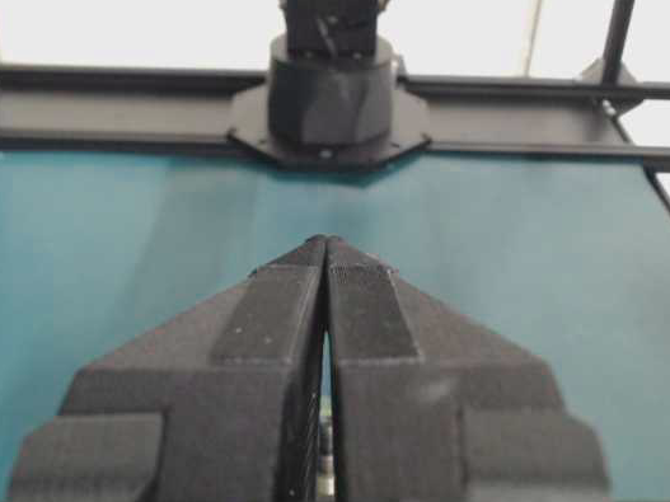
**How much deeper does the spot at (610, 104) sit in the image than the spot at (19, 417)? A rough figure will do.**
40cm.

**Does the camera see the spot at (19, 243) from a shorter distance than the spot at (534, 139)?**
Yes.

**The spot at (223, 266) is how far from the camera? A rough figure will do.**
63cm.

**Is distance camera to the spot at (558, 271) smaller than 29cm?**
No.

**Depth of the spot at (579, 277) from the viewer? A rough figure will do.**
61cm.

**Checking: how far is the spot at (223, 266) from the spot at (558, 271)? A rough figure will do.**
26cm.

